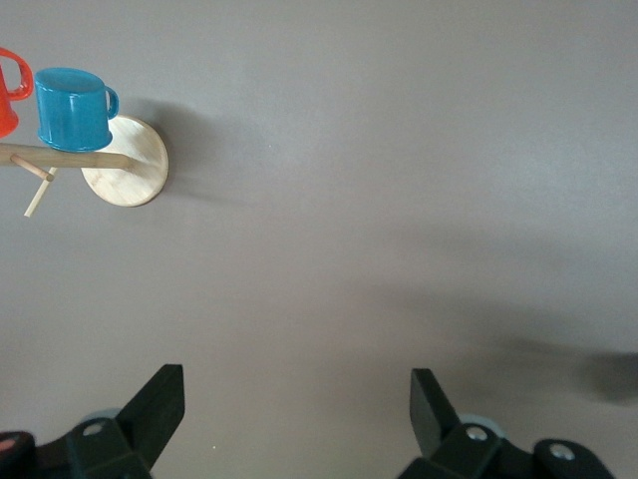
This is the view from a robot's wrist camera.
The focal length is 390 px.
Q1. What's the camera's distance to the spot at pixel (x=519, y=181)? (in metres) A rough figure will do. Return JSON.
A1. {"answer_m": 0.54}

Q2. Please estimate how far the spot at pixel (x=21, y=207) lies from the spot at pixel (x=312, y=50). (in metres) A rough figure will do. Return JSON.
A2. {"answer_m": 0.50}

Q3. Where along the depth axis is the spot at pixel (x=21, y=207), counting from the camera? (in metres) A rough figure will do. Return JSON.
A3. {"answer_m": 0.60}

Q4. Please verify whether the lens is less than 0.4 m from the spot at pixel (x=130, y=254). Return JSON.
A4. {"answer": false}

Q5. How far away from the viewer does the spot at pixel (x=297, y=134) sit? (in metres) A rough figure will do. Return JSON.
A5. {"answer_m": 0.55}

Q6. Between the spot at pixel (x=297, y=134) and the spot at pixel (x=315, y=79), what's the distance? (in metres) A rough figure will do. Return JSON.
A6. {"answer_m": 0.08}

